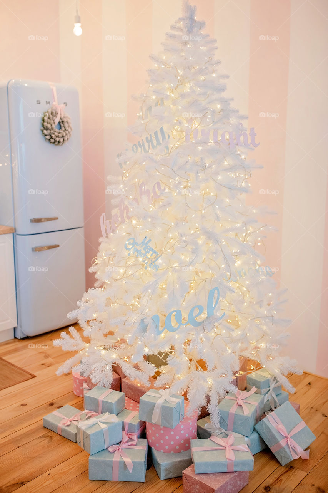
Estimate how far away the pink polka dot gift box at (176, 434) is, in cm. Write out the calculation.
Edges: (184, 400), (184, 451)
True size ≈ 21.1 cm
Size in pixels = 451 − 400 = 51 px
Focal length ≈ 420 px
Depth = focal length × true size / size in pixels = 420 × 21.1 / 51 = 173.8 cm
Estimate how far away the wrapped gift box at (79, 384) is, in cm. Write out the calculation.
Edges: (79, 372), (80, 397)
True size ≈ 13.5 cm
Size in pixels = √((80 − 79)² + (397 − 372)²) = 25 px
Depth = focal length × true size / size in pixels = 420 × 13.5 / 25 = 226.8 cm
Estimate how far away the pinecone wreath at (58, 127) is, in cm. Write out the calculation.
Edges: (56, 104), (56, 145)
True size ≈ 29.2 cm
Size in pixels = 145 − 104 = 41 px
Depth = focal length × true size / size in pixels = 420 × 29.2 / 41 = 299.1 cm
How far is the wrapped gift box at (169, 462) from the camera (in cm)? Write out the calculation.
Edges: (152, 463), (192, 463)
True size ≈ 16.3 cm
Size in pixels = 192 − 152 = 40 px
Depth = focal length × true size / size in pixels = 420 × 16.3 / 40 = 171.2 cm
